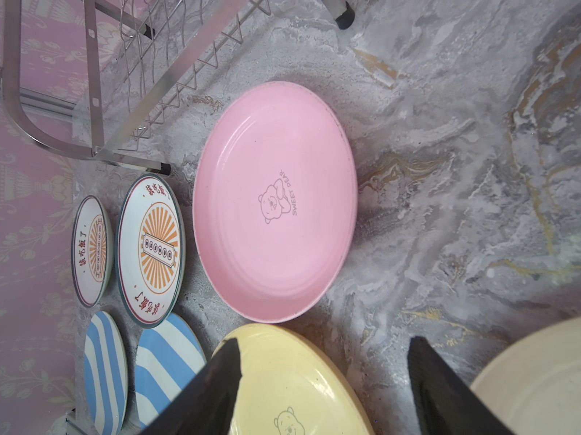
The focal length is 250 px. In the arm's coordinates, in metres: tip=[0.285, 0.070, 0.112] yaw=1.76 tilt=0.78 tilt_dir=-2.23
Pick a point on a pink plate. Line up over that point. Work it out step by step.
Pink plate: at (276, 182)
Where the gripper would land: (395, 296)
Gap right in the image ≈ -0.116 m
Gap up in the image ≈ 0.092 m
Image right, in the arm's axes = (cos(yaw), sin(yaw)) = (cos(1.76), sin(1.76)) = (-0.188, 0.982)
Image up, in the arm's axes = (-sin(yaw), cos(yaw)) = (-0.982, -0.188)
Move = gap right × image right + gap up × image up = -0.116 × (-0.188, 0.982) + 0.092 × (-0.982, -0.188) = (-0.069, -0.131) m
New position = tip + move = (0.285, 0.070) + (-0.069, -0.131) = (0.216, -0.061) m
Length of the move = √((-0.069)² + (-0.131)²) = 0.148 m
Already lined up (within 0.02 m)? 0.148 ≥ 0.02, so no
